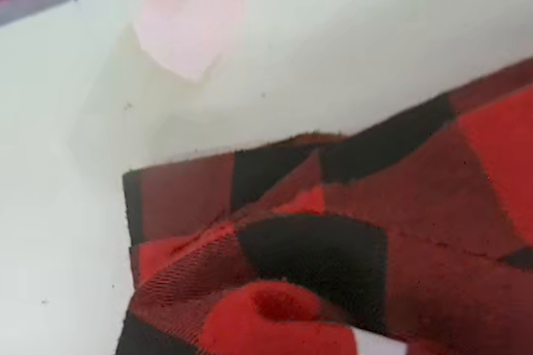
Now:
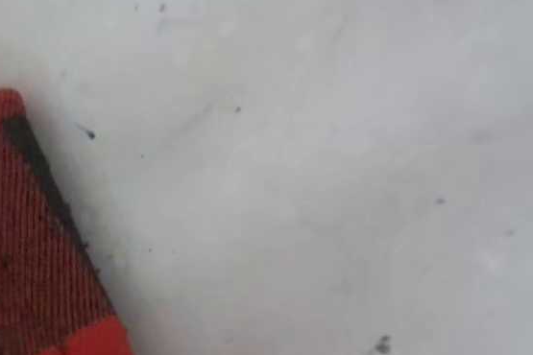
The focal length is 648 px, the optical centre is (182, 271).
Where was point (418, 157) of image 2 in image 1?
out of view
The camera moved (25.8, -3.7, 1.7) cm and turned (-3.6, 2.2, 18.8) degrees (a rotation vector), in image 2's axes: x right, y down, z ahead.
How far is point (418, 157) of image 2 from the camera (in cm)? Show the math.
In image 1: out of view, so can't triangulate
Depth ≈ 10.2 cm
